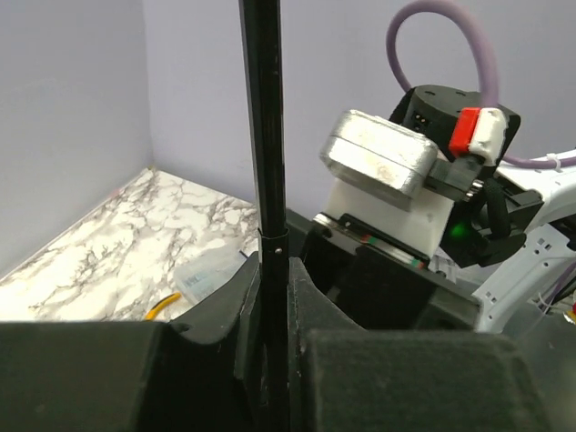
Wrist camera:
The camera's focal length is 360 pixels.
farther-by point (x=245, y=98) vs point (x=100, y=326) - 76.5 cm
point (x=550, y=49) / point (x=564, y=284) distance - 50.5 cm
nearer the camera, point (x=388, y=128) or point (x=91, y=262) - point (x=388, y=128)
